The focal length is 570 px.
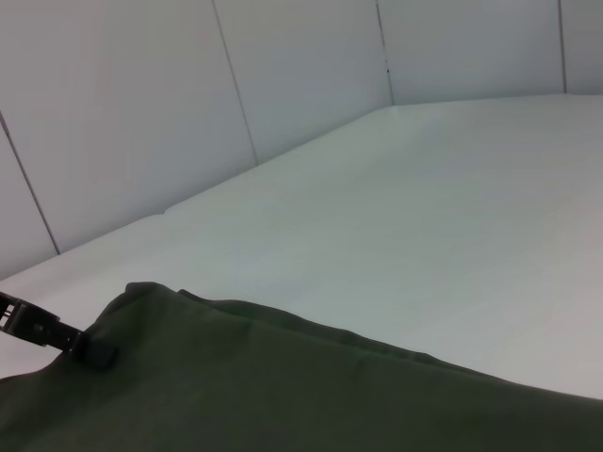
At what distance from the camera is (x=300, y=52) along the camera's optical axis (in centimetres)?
110.3

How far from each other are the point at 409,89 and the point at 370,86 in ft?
0.271

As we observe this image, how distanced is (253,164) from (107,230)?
30.2 centimetres

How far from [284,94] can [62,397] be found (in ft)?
2.500

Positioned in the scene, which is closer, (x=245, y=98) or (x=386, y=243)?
(x=386, y=243)

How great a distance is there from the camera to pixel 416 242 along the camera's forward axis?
0.577 metres

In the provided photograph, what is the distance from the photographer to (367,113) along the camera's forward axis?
1.242m

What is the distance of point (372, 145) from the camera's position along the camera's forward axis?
0.996 meters

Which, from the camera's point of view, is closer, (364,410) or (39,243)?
(364,410)

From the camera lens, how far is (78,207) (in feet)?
2.824

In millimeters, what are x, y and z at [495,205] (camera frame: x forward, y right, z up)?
(618, 203, 24)

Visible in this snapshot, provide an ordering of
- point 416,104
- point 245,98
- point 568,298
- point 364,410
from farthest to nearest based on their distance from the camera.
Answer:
1. point 416,104
2. point 245,98
3. point 568,298
4. point 364,410

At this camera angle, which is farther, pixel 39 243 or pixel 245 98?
pixel 245 98

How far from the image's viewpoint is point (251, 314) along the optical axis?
514 mm

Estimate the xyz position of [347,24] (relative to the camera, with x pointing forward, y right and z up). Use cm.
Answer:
(116.4, 8.1, 41.5)

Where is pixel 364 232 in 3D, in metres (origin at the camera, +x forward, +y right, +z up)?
(0.638, 0.064, -0.004)

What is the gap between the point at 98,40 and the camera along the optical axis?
0.847 m

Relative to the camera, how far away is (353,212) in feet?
2.313

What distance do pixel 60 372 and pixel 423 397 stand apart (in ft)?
1.025

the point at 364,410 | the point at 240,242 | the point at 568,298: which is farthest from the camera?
the point at 240,242

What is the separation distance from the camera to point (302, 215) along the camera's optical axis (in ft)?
2.440

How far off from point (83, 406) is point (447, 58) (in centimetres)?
93.9

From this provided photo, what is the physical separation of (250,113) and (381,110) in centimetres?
33.1
